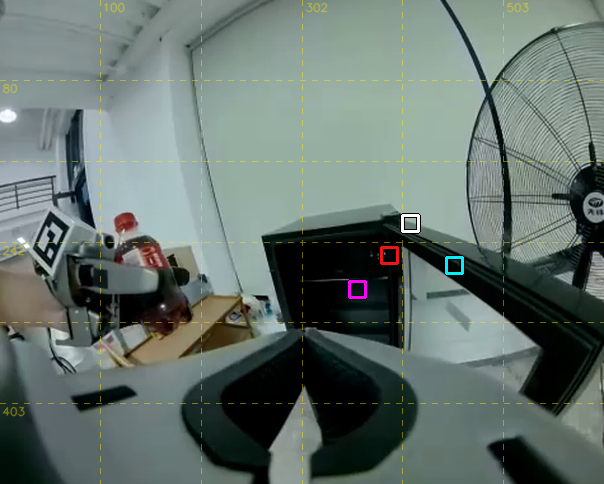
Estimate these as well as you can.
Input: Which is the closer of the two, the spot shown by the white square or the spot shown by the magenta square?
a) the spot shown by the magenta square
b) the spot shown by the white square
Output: b
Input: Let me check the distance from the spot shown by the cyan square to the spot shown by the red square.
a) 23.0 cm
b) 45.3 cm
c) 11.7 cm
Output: a
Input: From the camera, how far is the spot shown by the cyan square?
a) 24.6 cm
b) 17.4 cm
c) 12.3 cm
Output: b
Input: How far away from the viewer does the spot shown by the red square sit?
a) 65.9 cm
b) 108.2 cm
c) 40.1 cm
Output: c
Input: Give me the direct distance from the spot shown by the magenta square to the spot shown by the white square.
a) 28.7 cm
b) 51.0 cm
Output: b
